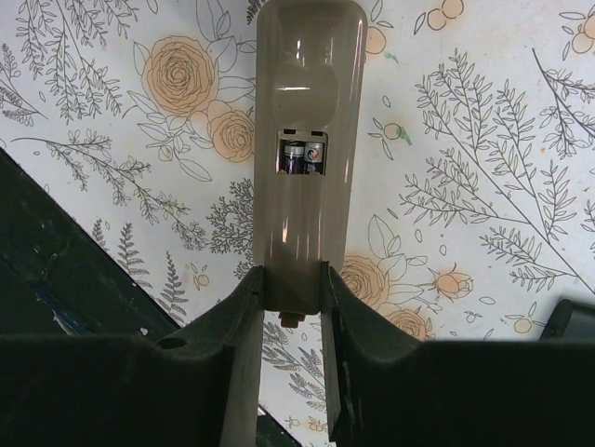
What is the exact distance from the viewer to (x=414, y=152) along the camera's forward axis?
0.183m

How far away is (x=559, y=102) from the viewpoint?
16.6 centimetres

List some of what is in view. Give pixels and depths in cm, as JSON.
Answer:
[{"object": "remote control", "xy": [307, 112], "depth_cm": 16.1}]

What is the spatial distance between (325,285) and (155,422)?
0.084 meters

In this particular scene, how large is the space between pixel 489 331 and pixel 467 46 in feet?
0.498

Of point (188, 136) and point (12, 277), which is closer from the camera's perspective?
point (188, 136)

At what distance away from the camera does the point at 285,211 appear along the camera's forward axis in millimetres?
146

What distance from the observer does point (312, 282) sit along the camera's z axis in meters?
0.151

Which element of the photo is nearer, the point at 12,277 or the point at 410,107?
the point at 410,107

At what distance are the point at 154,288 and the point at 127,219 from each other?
47mm

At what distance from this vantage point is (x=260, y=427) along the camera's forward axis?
0.260 metres

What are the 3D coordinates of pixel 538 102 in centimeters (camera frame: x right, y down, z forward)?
(11.1, -5.8, 16.7)

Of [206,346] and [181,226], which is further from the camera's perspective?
[181,226]

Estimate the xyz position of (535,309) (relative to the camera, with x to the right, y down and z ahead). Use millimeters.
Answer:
(131, 45, 199)

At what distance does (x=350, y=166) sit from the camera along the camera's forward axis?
0.173m

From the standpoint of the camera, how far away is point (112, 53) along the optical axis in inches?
7.46

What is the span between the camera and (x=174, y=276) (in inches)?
8.96

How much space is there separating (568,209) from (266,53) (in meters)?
0.165
